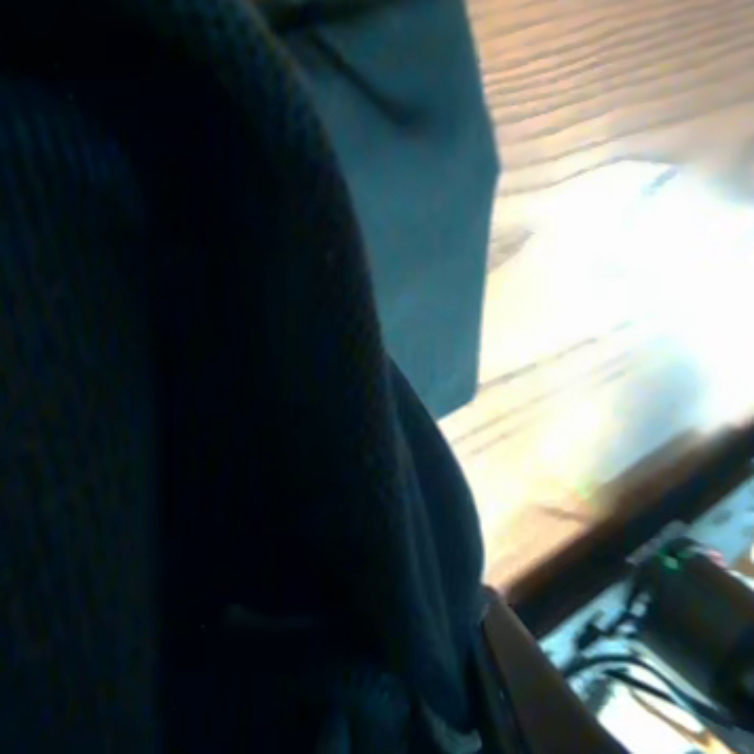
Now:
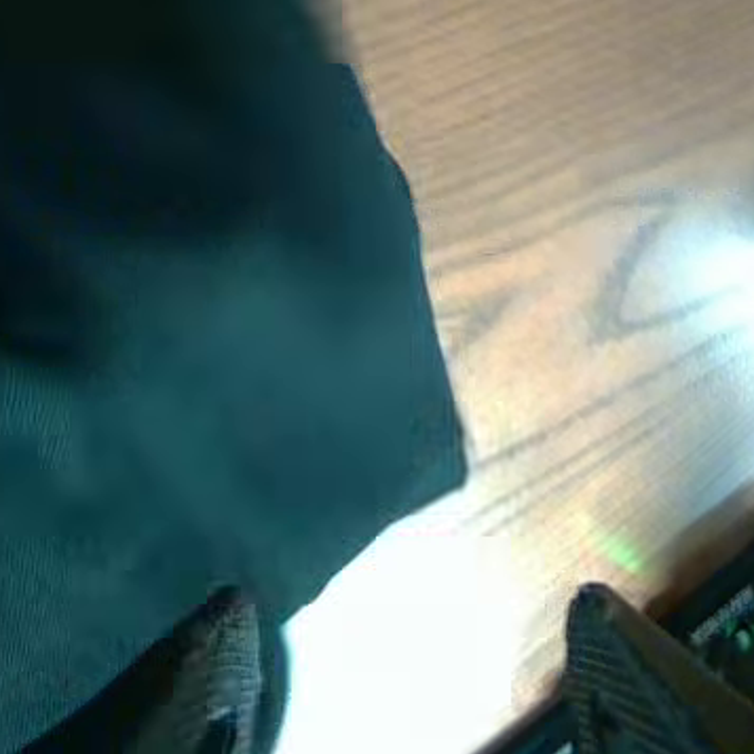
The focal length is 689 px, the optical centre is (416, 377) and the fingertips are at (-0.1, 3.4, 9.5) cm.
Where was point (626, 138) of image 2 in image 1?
[654, 96]
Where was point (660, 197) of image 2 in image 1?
[669, 155]
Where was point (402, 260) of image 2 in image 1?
[484, 191]
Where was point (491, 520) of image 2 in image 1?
[479, 440]
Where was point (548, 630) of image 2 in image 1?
[509, 544]
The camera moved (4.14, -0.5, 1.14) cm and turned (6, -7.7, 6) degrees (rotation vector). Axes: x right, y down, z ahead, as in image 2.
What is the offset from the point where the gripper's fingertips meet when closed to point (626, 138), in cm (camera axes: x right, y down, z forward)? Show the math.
Match in image 1: (654, 96)
Lens distortion: small
Without the rotation = (654, 96) rotated by (-6, 7.7, -6) degrees = (723, 136)
Shift in x = 723 - 626 = 97 px
Pixels from centre = 723 - 416 = 307 px
Depth = (focal length × move right - pixels from centre × move ahead) / shift = (689 × 4.14 - 307 × 1.14) / 97 = (2852.46 - 349.98) / 97 = 2502.48 / 97 = 25.8 cm
Right of the camera = (x - centre x) × depth / focal length = (626 - 416) × 25.8 / 689 = 7.9 cm
Down from the camera = (y - centre y) × depth / focal length = (138 - 377) × 25.8 / 689 = -8.9 cm
Offset = (right, down, depth) - fingertips = (7.9, -8.9, 25.8) - (-0.1, 3.4, 9.5) = (8.0, -12.3, 16.3) cm
Between the fingers? no
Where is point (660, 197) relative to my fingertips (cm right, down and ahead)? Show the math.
Match in image 1: (669, 155)
Lens distortion: small
Without the rotation = (669, 155) rotated by (-6, 7.7, -6) degrees = (748, 191)
Shift in x = 748 - 660 = 88 px
Pixels from centre = 748 - 416 = 332 px
Depth = (focal length × move right - pixels from centre × move ahead) / shift = (689 × 4.14 - 332 × 1.14) / 88 = (2852.46 - 378.48) / 88 = 2473.98 / 88 = 28.1 cm
Right of the camera = (x - centre x) × depth / focal length = (660 - 416) × 28.1 / 689 = 10.0 cm
Down from the camera = (y - centre y) × depth / focal length = (197 - 377) × 28.1 / 689 = -7.3 cm
Offset = (right, down, depth) - fingertips = (10.0, -7.3, 28.1) - (-0.1, 3.4, 9.5) = (10.1, -10.7, 18.6) cm
Between the fingers? no
